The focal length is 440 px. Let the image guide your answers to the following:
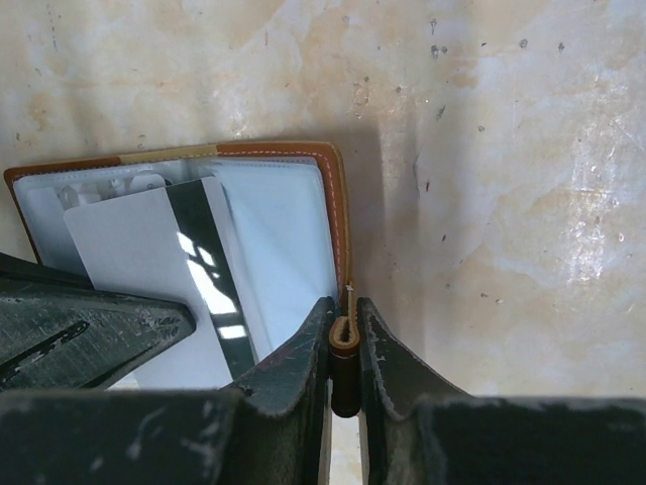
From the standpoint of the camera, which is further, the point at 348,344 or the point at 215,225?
the point at 215,225

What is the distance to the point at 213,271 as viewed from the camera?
16.6cm

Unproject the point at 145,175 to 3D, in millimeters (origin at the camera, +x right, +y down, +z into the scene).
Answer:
(-64, -24, 164)

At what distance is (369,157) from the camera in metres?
0.146

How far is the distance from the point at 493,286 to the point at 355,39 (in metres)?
0.093

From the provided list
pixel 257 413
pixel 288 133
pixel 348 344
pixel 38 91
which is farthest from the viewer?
pixel 38 91

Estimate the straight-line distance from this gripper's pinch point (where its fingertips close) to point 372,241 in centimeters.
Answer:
2.5

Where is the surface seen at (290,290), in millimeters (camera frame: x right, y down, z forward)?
(-11, 17, 159)

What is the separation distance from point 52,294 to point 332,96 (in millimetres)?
117

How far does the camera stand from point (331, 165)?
14.3 centimetres

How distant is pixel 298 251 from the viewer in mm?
152

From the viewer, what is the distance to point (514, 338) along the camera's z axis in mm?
150

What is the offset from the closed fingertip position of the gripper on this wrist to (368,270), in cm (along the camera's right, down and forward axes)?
(0.9, -1.1, 1.2)

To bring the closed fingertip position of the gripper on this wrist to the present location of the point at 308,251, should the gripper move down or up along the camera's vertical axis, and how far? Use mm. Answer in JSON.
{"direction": "up", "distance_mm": 19}

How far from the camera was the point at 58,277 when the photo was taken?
0.168 meters

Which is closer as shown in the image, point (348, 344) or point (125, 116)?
point (348, 344)

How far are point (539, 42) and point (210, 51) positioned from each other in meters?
0.105

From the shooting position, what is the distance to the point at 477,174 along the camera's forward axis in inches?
5.34

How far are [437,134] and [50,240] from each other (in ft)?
0.521

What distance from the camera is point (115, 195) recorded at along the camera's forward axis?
167 millimetres

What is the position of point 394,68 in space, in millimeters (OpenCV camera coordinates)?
(22, -54, 134)

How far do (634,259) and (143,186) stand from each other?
16.8cm

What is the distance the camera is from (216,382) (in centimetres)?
18.6

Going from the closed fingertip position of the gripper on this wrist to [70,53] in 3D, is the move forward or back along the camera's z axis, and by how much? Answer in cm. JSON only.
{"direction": "forward", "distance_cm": 2.3}

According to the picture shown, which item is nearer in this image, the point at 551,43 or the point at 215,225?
the point at 551,43

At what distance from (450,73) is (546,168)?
0.135ft

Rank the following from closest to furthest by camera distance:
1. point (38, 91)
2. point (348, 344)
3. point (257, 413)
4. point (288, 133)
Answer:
point (257, 413) < point (348, 344) < point (288, 133) < point (38, 91)
